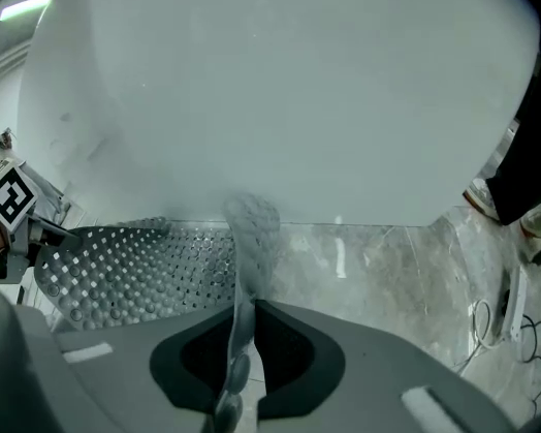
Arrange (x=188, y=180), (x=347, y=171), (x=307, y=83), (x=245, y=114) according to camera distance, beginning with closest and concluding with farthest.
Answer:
(x=307, y=83) → (x=245, y=114) → (x=347, y=171) → (x=188, y=180)

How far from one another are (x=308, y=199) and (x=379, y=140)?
0.162 metres

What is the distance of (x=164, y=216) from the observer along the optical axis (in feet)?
1.429

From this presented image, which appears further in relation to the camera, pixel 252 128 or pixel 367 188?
pixel 367 188

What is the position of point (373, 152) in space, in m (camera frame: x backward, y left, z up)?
(-0.199, -0.148, 0.093)

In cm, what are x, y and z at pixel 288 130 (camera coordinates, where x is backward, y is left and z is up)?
(-19.3, -2.5, 11.3)

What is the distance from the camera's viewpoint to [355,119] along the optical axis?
166 mm

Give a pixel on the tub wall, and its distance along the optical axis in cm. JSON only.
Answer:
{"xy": [286, 89], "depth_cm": 14.9}

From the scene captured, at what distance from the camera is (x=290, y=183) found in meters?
0.275

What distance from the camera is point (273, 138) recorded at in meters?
0.206

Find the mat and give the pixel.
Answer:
(241, 315)

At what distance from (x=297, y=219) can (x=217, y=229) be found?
0.684ft

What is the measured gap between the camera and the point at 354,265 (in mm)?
297

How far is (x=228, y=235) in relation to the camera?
1.250ft

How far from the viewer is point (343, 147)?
20.2 cm

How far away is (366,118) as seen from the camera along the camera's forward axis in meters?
0.162

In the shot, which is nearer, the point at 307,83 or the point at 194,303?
the point at 307,83

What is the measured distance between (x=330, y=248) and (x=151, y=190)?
0.453m

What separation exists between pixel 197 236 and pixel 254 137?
305mm
